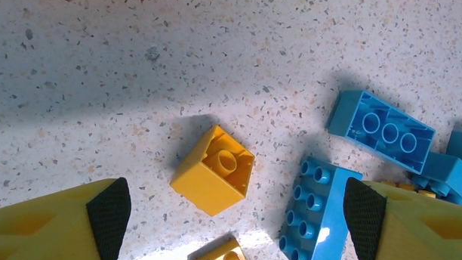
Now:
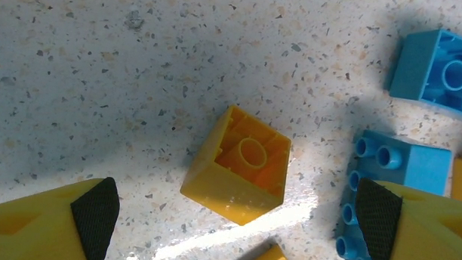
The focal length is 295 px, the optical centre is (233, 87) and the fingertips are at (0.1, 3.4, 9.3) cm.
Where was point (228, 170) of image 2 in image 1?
[210, 169]
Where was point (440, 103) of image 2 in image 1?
[361, 141]
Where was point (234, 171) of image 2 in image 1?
[214, 170]
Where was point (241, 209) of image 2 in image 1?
[213, 202]
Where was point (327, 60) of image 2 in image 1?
[287, 101]
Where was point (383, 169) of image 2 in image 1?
[316, 183]
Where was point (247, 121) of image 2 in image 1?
[225, 138]
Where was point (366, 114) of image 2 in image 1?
[311, 144]
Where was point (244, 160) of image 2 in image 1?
[221, 165]
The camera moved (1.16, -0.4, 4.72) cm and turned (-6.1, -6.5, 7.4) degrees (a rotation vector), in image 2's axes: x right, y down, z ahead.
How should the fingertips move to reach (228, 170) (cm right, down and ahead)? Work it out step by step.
Match in image 1: (210, 169)
Lens distortion: small
Without the rotation = (210, 169) rotated by (6.1, 6.5, -7.4) degrees = (252, 136)
Shift in y = 136 − 170 = -34 px
Pixels from centre = 136 − 87 = 49 px
Depth = (focal length × move down − pixels from centre × move ahead) ÷ shift = (295 × (-0.4) − 49 × 4.72) ÷ (-34) = (-118 − 231.28) ÷ (-34) = -349.28 ÷ (-34) = 10.3 cm
Right of the camera = (x − centre x) × depth ÷ focal length = (228 − 233) × 10.3 ÷ 295 = -0.2 cm
Down from the camera = (y − centre y) × depth ÷ focal length = (170 − 87) × 10.3 ÷ 295 = 2.9 cm
From the fingertips = (right, down, depth) − fingertips = (-0.2, 2.9, 10.3) − (0.1, 3.4, 9.3) = (-0.3, -0.5, 1.0) cm
Between the fingers? maybe
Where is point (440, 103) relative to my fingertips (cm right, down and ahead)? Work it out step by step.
Match in image 1: (361, 141)
Lens distortion: small
Without the rotation = (361, 141) rotated by (6.1, 6.5, -7.4) degrees = (406, 91)
Shift in x = 406 − 440 = -34 px
Pixels from centre = 406 − 233 = 173 px
Depth = (focal length × move right − pixels from centre × move ahead) ÷ shift = (295 × 1.16 − 173 × 4.72) ÷ (-34) = (342.2 − 816.56) ÷ (-34) = -474.36 ÷ (-34) = 14.0 cm
Right of the camera ≈ 10.0 cm
Down from the camera ≈ 0.8 cm
From the fingertips = (right, down, depth) − fingertips = (10.0, 0.8, 14.0) − (0.1, 3.4, 9.3) = (9.9, -2.6, 4.7) cm
Between the fingers? no
